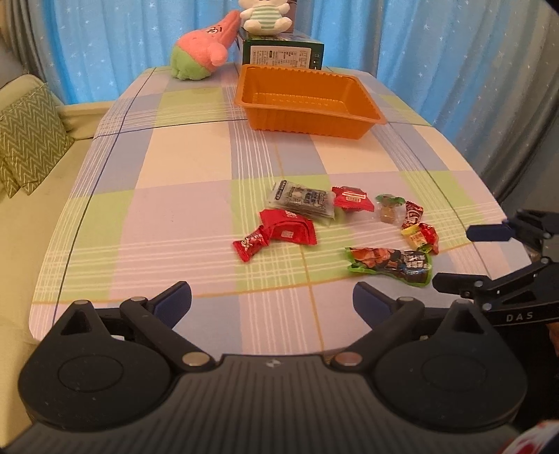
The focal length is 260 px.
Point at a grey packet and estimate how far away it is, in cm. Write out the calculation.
Location: (300, 201)
Edges: (271, 192), (334, 207)
Span in pixels = sqrt((334 - 271)^2 + (207 - 192)^2) = 65 px
True span: about 8.3 cm
Distance = focal length * true span / span in pixels = 260 * 8.3 / 65 = 33.2 cm
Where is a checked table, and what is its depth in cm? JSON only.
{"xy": [175, 168], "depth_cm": 37.9}
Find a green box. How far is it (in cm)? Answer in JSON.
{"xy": [283, 56], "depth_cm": 54.7}
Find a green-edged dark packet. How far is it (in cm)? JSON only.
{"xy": [390, 265], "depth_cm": 27.6}
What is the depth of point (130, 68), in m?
0.894
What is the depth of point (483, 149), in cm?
92.5
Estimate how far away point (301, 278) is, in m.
0.281
